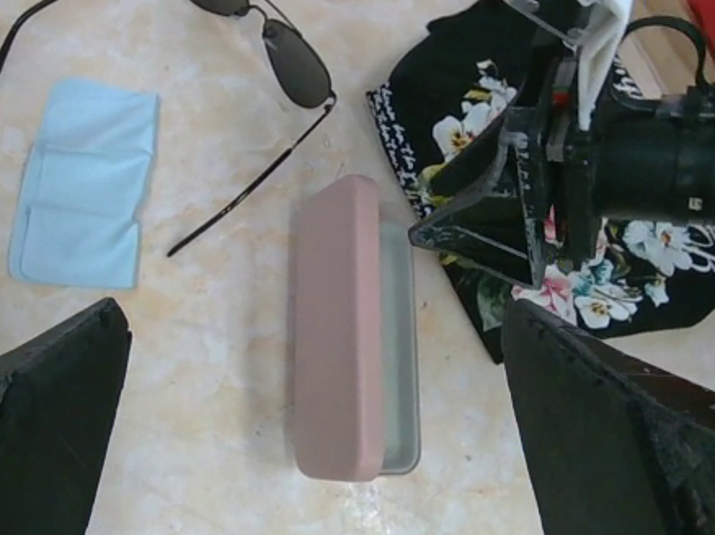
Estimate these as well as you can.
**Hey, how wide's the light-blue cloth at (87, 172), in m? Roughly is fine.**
0.07 meters

